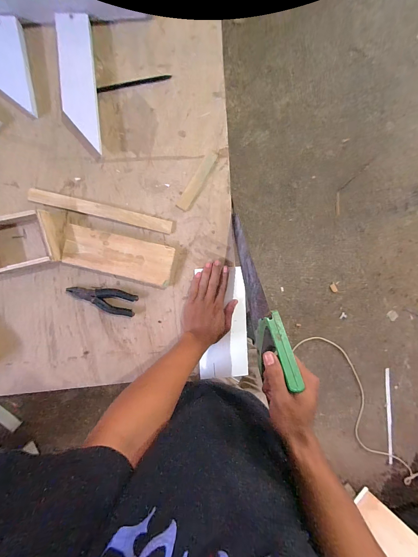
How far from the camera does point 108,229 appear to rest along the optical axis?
53.1 centimetres

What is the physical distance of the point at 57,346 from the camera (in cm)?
54.1

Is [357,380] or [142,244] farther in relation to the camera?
[357,380]

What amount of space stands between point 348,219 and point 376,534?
1.659 metres

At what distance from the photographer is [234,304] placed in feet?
1.801

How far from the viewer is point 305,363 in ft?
4.348

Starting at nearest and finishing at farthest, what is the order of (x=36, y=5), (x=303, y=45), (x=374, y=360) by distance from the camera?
(x=36, y=5), (x=303, y=45), (x=374, y=360)

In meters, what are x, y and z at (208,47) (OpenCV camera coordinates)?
(0.000, -0.477, 0.509)

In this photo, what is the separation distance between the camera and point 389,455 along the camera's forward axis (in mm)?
1443

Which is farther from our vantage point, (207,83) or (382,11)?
(382,11)

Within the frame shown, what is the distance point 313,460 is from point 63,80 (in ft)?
2.508

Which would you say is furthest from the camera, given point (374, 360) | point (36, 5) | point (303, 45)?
point (374, 360)

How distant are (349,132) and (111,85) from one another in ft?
4.117

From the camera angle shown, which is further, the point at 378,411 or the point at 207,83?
the point at 378,411

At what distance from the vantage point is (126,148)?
513 millimetres

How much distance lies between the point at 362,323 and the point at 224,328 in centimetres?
120.2

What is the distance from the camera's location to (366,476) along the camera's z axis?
143.9 centimetres

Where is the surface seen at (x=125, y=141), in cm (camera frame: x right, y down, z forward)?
(-17.3, -28.5, 51.3)

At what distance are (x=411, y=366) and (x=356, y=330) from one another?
15.17 inches

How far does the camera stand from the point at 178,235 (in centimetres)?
54.5

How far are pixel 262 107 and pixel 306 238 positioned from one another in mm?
710

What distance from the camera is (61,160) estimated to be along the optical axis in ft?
1.673

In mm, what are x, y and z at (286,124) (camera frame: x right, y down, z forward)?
(386, -769, 1231)
